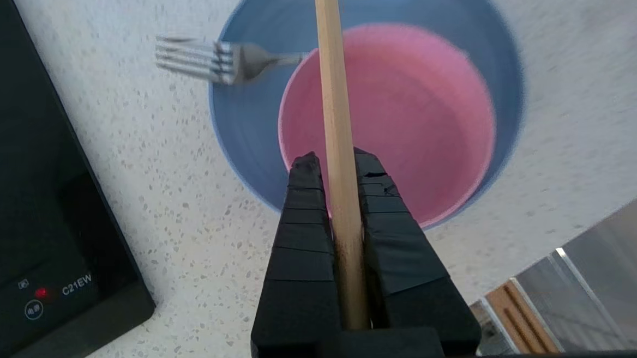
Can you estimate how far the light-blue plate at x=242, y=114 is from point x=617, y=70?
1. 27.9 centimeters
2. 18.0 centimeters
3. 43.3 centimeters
1. 27.9 centimeters
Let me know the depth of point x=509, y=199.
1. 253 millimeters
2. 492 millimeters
1. 253 millimeters
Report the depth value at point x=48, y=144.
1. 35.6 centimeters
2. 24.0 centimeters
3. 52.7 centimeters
2. 24.0 centimeters
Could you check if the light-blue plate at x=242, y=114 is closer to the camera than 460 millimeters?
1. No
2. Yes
2. Yes
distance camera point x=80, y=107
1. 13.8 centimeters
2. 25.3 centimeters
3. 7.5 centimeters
2. 25.3 centimeters
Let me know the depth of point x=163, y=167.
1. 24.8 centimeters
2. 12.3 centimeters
1. 24.8 centimeters
